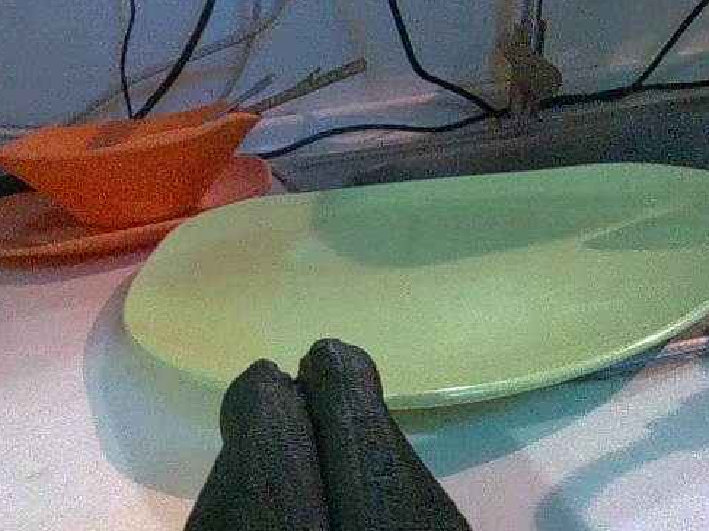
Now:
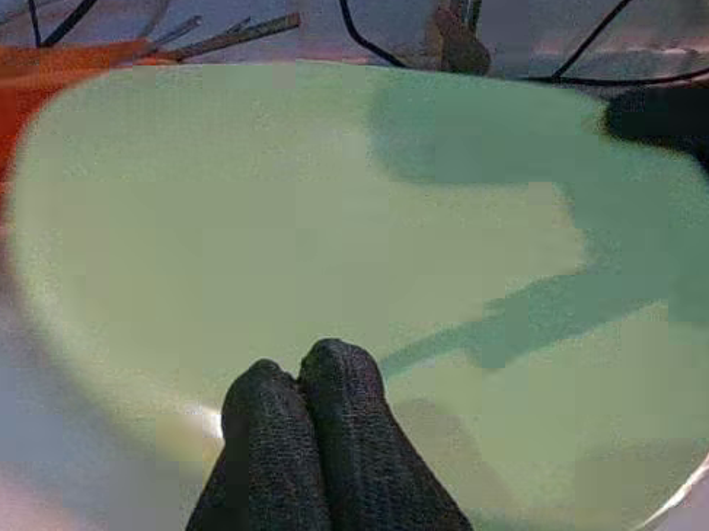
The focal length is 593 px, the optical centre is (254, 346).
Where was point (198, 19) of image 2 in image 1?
[273, 77]
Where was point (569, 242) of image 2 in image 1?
moved
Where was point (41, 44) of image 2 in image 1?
[133, 116]
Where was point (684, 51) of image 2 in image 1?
out of view
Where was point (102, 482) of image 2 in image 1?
hidden
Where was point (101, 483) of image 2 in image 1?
hidden
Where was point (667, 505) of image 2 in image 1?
out of view
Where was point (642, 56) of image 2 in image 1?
out of view
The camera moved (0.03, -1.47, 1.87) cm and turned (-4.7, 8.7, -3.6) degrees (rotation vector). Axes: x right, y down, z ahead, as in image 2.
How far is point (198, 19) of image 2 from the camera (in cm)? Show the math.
In image 1: (273, 77)
Lens distortion: small
Corrected for the turn = (273, 77) rotated by (4.7, -8.7, 3.6) degrees = (201, 13)
Disparity in y = 13 - 19 = -6 px, too small to triangulate
Depth ≈ 51.1 cm
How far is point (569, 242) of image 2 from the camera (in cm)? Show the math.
In image 1: it moved, so can't triangulate
Depth ≈ 17.9 cm
